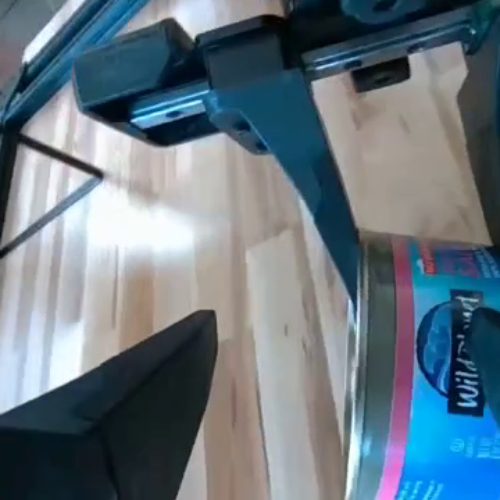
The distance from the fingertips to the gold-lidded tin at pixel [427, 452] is 0.034 meters.
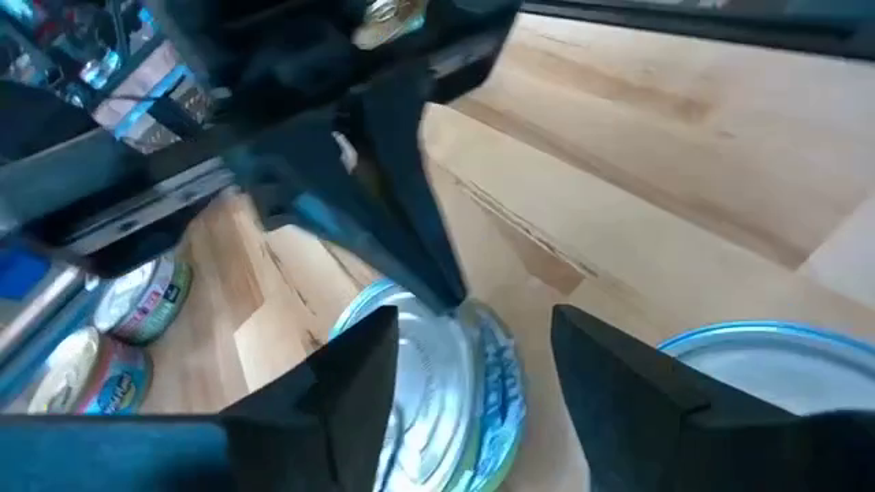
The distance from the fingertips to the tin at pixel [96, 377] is 0.317 meters.
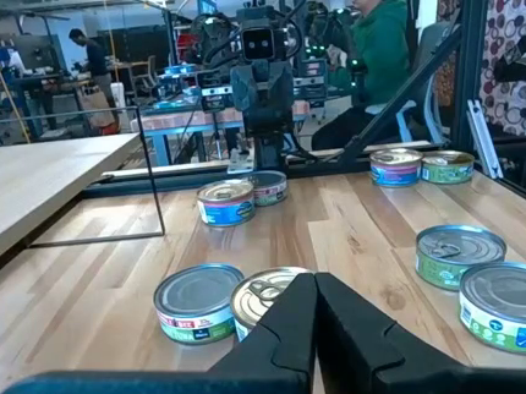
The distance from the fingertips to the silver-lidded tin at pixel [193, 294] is 0.278 meters.
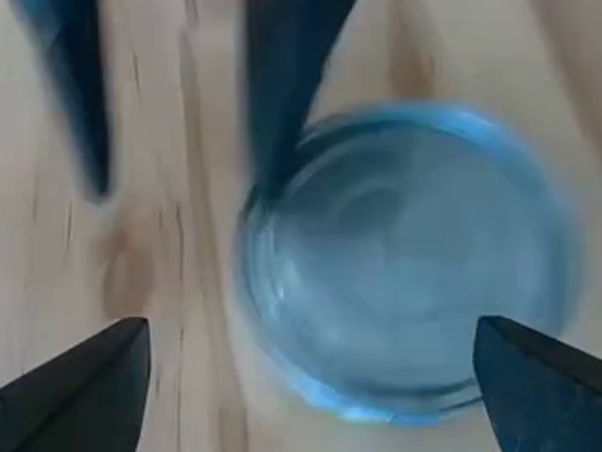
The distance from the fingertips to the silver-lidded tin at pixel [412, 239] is 0.059 meters.
